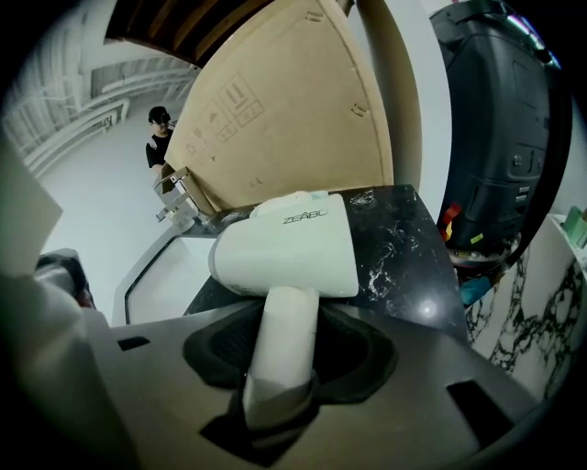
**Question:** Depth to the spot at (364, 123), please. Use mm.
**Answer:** ~139 mm.

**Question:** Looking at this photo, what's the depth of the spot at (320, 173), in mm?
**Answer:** ~225 mm.

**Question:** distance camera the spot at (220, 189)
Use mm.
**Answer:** ~349 mm.

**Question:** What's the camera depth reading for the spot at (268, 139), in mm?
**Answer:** ~198 mm.

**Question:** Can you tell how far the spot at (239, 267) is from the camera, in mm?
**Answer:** ~95 mm.

